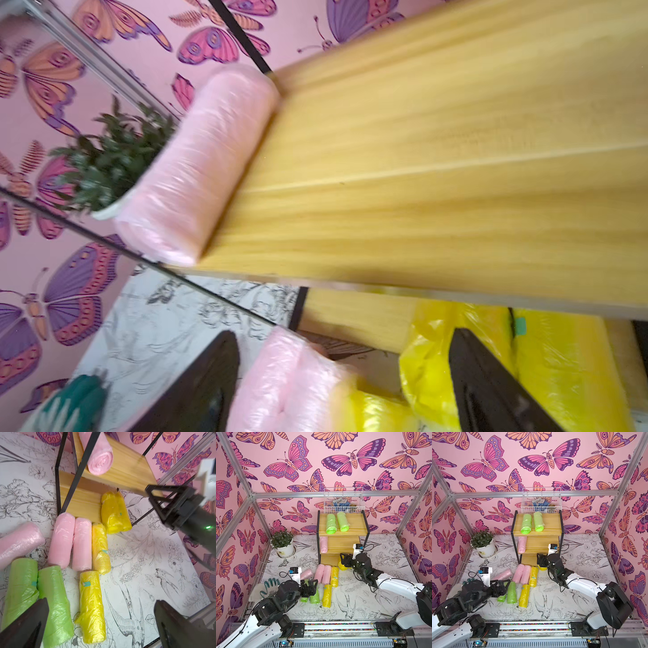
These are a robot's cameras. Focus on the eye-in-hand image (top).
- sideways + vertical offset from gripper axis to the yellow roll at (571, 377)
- right: 12.8 centimetres, then down: 8.2 centimetres
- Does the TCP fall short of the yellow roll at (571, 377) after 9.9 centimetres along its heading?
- no
